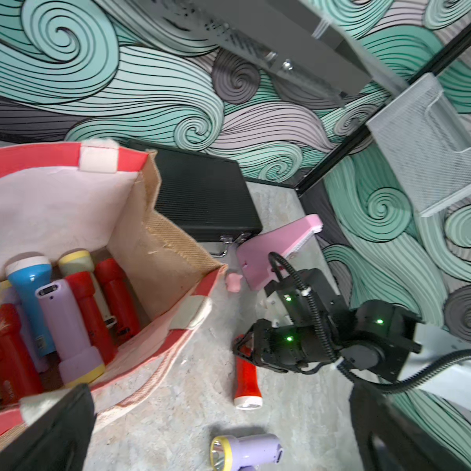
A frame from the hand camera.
### Distance between end-effector fingertips and the red flashlight at pixel (81, 282)? Give it in inches.
12.9in

### Are my finger tips less than 20in off from the lilac flashlight at pixel (235, 453)? Answer yes or no.
Yes

